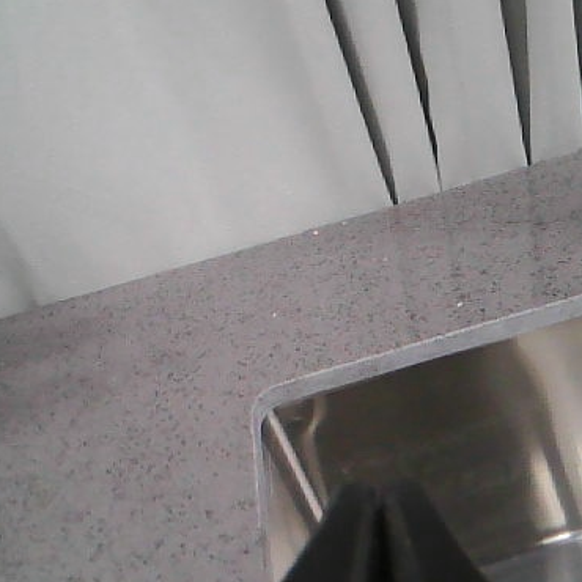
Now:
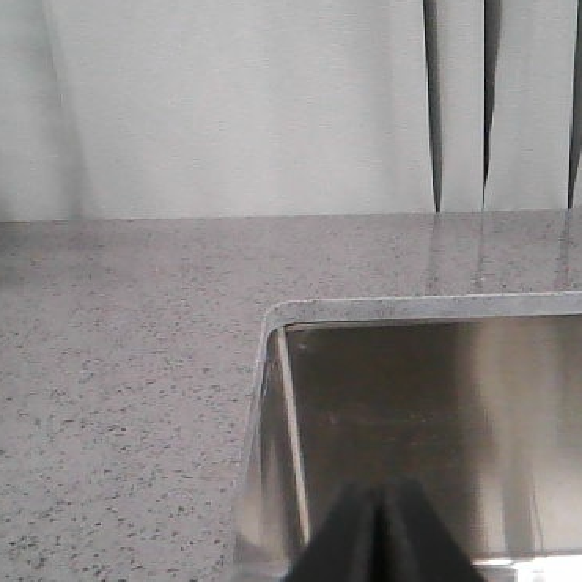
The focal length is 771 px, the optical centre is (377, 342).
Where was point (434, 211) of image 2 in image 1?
[392, 204]
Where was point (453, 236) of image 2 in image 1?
[418, 242]
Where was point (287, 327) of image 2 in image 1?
[275, 409]
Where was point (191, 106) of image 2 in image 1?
[110, 169]
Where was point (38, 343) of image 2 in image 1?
[39, 513]
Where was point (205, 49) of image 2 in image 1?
[106, 109]
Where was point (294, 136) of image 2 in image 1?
[227, 169]
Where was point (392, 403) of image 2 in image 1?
[399, 449]
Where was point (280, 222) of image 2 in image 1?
[238, 260]
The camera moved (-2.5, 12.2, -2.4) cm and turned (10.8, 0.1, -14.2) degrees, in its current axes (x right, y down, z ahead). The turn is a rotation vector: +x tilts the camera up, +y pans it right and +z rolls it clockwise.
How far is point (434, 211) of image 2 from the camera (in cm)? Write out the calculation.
Match in image 1: (392, 204)
Lens distortion: small
Corrected for the turn = (392, 204) rotated by (-10.8, -0.1, 14.2) degrees = (406, 357)
Parallax in y = 357 − 211 = 146 px
Pixels from centre = 357 − 342 = 15 px
Depth = (focal length × move down − pixels from centre × move ahead) / parallax = (771 × 12.2 − 15 × (-2.4)) / 146 = (9406.2 − (-36)) / 146 = 9442.2 / 146 = 64.7 cm
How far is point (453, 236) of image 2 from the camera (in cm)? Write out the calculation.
Match in image 1: (418, 242)
Lens distortion: small
Corrected for the turn = (418, 242) rotated by (-10.8, -0.1, 14.2) degrees = (422, 399)
Parallax in y = 399 − 236 = 163 px
Pixels from centre = 399 − 342 = 57 px
Depth = (focal length × move down − pixels from centre × move ahead) / parallax = (771 × 12.2 − 57 × (-2.4)) / 163 = (9406.2 − (-136.8)) / 163 = 9543 / 163 = 58.5 cm
